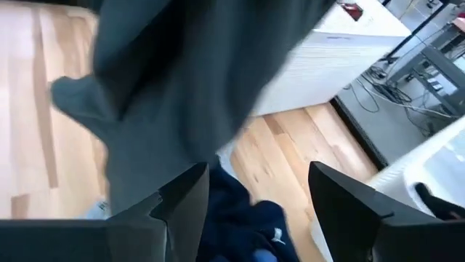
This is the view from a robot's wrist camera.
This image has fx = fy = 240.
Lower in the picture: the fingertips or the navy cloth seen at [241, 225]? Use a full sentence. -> In the picture, the navy cloth seen at [241, 225] appears lower than the fingertips.
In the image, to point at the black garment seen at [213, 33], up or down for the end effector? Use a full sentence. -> To face the black garment seen at [213, 33] head-on, the arm should shift in its camera frame up.
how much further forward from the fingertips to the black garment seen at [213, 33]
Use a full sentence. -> Depth-wise, along the approach, the black garment seen at [213, 33] lies in front of the fingers by 0.7 cm.
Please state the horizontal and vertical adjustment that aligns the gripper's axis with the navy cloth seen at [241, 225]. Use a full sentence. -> In the end effector's frame, pointing the fingers straight at the navy cloth seen at [241, 225] calls for a shift of 0.5 cm to the left and 14.9 cm down.
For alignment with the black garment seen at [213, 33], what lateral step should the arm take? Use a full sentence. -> Compared with the fingertips, the black garment seen at [213, 33] sits off to the side by 2.0 cm to the left.
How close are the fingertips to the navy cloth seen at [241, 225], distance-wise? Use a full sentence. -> The navy cloth seen at [241, 225] sits 19.8 cm from the gripper's fingertips.
